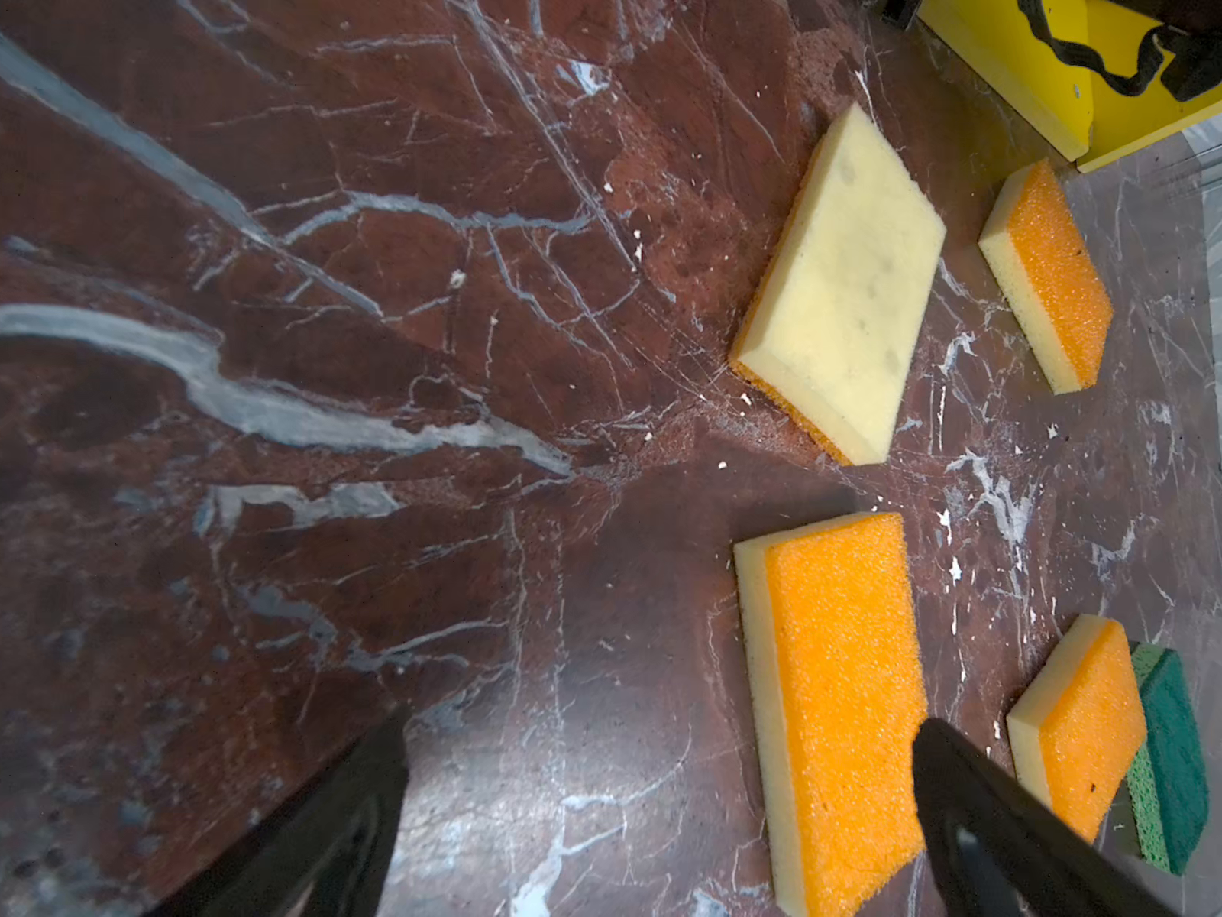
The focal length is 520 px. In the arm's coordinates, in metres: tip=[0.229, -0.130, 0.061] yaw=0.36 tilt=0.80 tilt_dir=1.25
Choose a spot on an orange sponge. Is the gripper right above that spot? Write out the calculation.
Orange sponge: at (822, 578)
Spot straight below the gripper: (544, 681)
Offset right in the picture ≈ 0.089 m
Offset up in the picture ≈ 0.022 m
Picture right, in the arm's axes = (cos(yaw), sin(yaw)) = (cos(0.36), sin(0.36)) = (0.936, 0.352)
Picture up, in the arm's axes = (-sin(yaw), cos(yaw)) = (-0.352, 0.936)
Move = offset right × picture right + offset up × picture up = 0.089 × (0.936, 0.352) + 0.022 × (-0.352, 0.936) = (0.076, 0.052) m
Goal = tip + move = (0.229, -0.130) + (0.076, 0.052) = (0.305, -0.078) m
Length of the move = √(0.076² + 0.052²) = 0.092 m
Lined up (within 0.02 m)? 0.092 ≥ 0.02, so no
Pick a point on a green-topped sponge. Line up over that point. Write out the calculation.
Green-topped sponge: at (1168, 772)
Spot straight below the gripper: (544, 681)
Offset right in the picture ≈ 0.414 m
Offset up in the picture ≈ -0.110 m
Picture right, in the arm's axes = (cos(yaw), sin(yaw)) = (cos(0.36), sin(0.36)) = (0.936, 0.352)
Picture up, in the arm's axes = (-sin(yaw), cos(yaw)) = (-0.352, 0.936)
Move = offset right × picture right + offset up × picture up = 0.414 × (0.936, 0.352) + (-0.110) × (-0.352, 0.936) = (0.426, 0.043) m
Goal = tip + move = (0.229, -0.130) + (0.426, 0.043) = (0.655, -0.087) m
Length of the move = √(0.426² + 0.043²) = 0.428 m
Lined up to begin with (within 0.02 m)? 0.428 ≥ 0.02, so no
